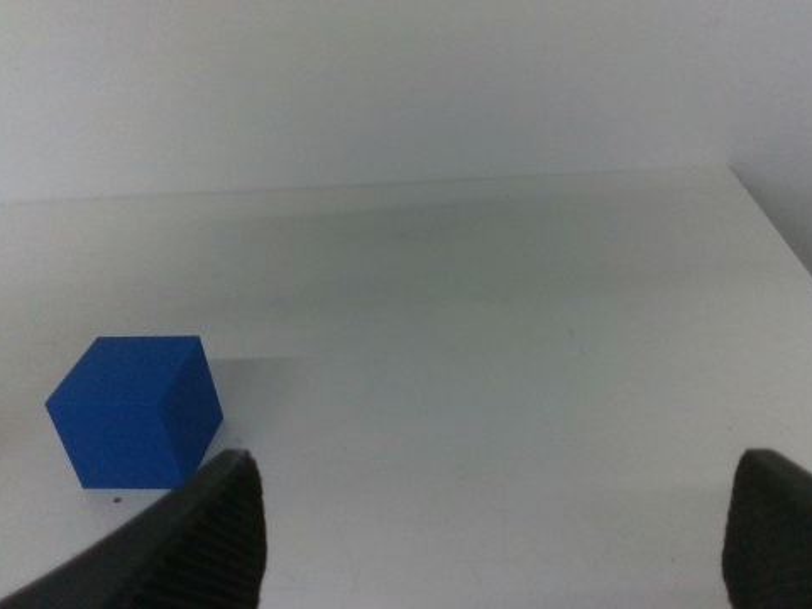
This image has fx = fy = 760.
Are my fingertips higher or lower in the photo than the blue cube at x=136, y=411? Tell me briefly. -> The fingertips are lower in the photo.
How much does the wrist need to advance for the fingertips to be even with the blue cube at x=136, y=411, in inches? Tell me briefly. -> Around 7.1in to go.
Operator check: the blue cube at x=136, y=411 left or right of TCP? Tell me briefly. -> I'm going with left.
